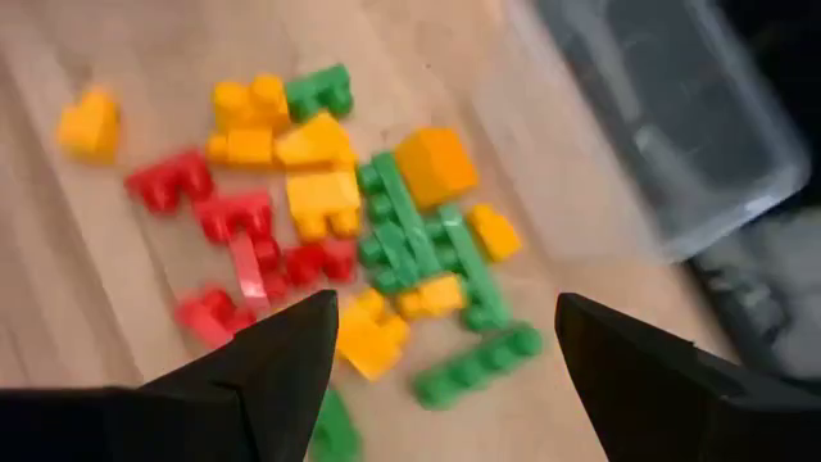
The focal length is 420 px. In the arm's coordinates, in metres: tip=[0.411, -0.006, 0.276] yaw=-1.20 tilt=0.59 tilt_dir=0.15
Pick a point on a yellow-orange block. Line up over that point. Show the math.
Yellow-orange block: pixel (438, 168)
Spot straight below the gripper: (382, 316)
Error right in the image ≈ 0.047 m
Error up in the image ≈ 0.132 m
Image right, in the arm's axes = (cos(yaw), sin(yaw)) = (cos(-1.20), sin(-1.20)) = (0.362, -0.932)
Image up, in the arm's axes = (-sin(yaw), cos(yaw)) = (0.932, 0.362)
Move = error right × image right + error up × image up = 0.047 × (0.362, -0.932) + 0.132 × (0.932, 0.362) = (0.140, 0.004) m
Target = tip + move = (0.411, -0.006) + (0.140, 0.004) = (0.551, -0.002) m
Length of the move = √(0.140² + 0.004²) = 0.140 m
Already lined up (within 0.02 m)? 0.140 ≥ 0.02, so no
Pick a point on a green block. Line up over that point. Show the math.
Green block: pixel (457, 377)
Spot straight below the gripper: (382, 316)
Error right in the image ≈ 0.070 m
Error up in the image ≈ -0.054 m
Image right, in the arm's axes = (cos(yaw), sin(yaw)) = (cos(-1.20), sin(-1.20)) = (0.362, -0.932)
Image up, in the arm's axes = (-sin(yaw), cos(yaw)) = (0.932, 0.362)
Move = error right × image right + error up × image up = 0.070 × (0.362, -0.932) + (-0.054) × (0.932, 0.362) = (-0.025, -0.085) m
Target = tip + move = (0.411, -0.006) + (-0.025, -0.085) = (0.386, -0.091) m
Length of the move = √((-0.025)² + (-0.085)²) = 0.089 m
Already lined up (within 0.02 m)? 0.089 ≥ 0.02, so no
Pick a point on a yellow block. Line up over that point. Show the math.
Yellow block: pixel (494, 230)
Spot straight below the gripper: (382, 316)
Error right in the image ≈ 0.107 m
Error up in the image ≈ 0.082 m
Image right, in the arm's axes = (cos(yaw), sin(yaw)) = (cos(-1.20), sin(-1.20)) = (0.362, -0.932)
Image up, in the arm's axes = (-sin(yaw), cos(yaw)) = (0.932, 0.362)
Move = error right × image right + error up × image up = 0.107 × (0.362, -0.932) + 0.082 × (0.932, 0.362) = (0.115, -0.070) m
Target = tip + move = (0.411, -0.006) + (0.115, -0.070) = (0.526, -0.076) m
Length of the move = √(0.115² + (-0.070)²) = 0.135 m
Already lined up (within 0.02 m)? 0.135 ≥ 0.02, so no
